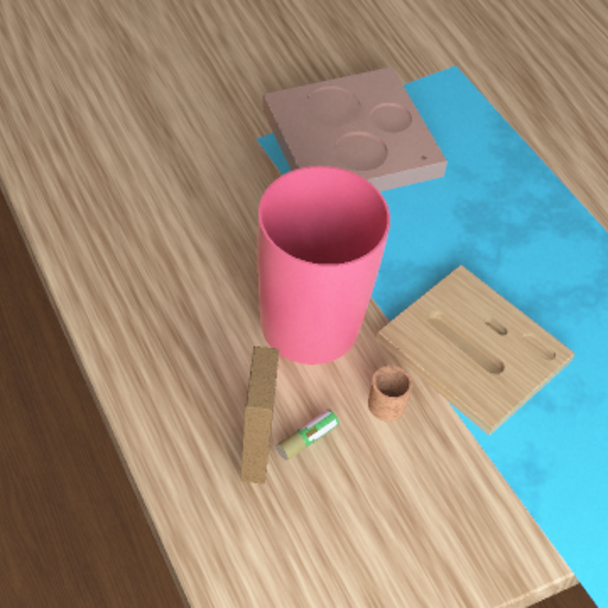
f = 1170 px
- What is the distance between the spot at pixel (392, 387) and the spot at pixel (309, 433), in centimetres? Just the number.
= 8
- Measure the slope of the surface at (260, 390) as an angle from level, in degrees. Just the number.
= 0
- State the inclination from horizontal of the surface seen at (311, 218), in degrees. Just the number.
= 87
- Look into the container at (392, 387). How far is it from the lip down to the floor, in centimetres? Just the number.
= 3
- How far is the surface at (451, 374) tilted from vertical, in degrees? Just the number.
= 90
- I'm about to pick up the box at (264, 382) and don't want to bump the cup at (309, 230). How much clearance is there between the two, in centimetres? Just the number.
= 5
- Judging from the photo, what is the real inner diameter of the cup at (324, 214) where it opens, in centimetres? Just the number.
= 9
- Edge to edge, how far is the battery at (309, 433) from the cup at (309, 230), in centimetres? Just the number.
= 5
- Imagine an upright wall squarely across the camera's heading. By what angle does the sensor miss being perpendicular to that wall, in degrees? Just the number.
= 36
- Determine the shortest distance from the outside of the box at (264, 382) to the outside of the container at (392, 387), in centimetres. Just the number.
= 8
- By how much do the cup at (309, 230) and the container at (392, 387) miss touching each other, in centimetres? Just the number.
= 4
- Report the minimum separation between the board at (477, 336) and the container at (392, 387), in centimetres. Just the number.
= 2
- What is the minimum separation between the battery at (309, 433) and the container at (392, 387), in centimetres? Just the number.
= 3
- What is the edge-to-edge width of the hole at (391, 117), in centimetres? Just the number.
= 4
